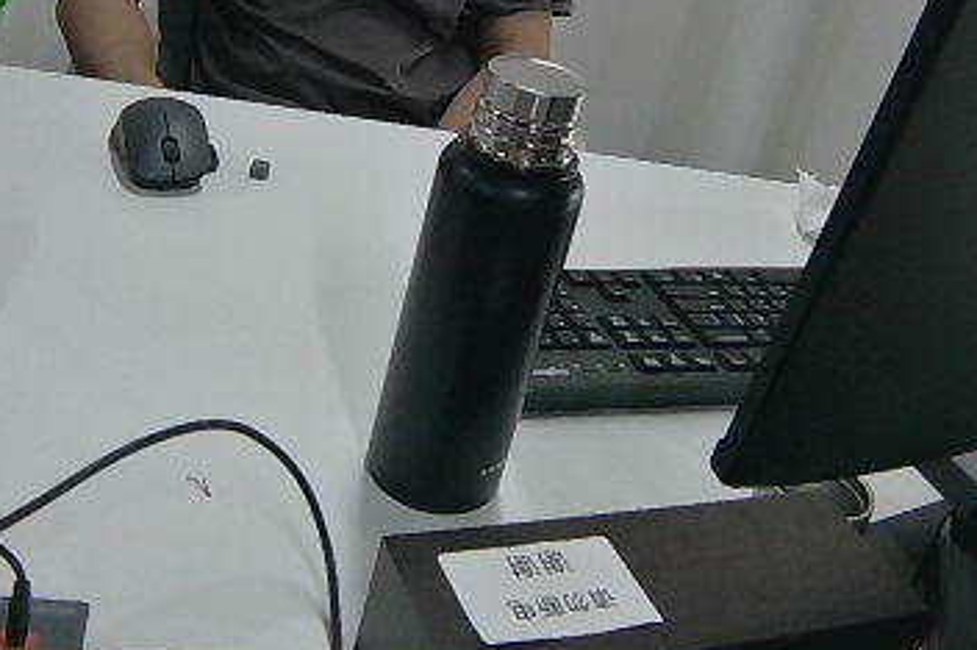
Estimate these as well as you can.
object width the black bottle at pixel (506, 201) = 65 mm.
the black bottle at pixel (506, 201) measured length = 228 mm.
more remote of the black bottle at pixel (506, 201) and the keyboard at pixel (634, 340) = The keyboard.
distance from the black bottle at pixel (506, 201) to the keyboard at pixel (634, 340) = 263 mm.
